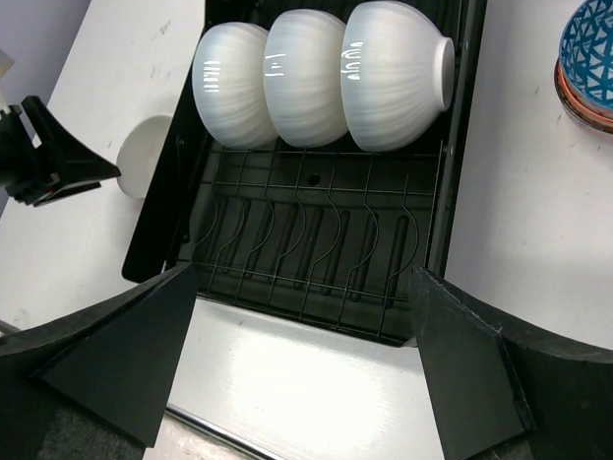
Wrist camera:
Prompt: which one closer to camera, point (506,396) or point (26,281)?
Response: point (506,396)

Prompt: If I'm looking through this camera, how far away is point (28,422)? Use millimetres.
Response: 66

Prompt: Depth reading at point (227,167)? Use millimetres.
Response: 461

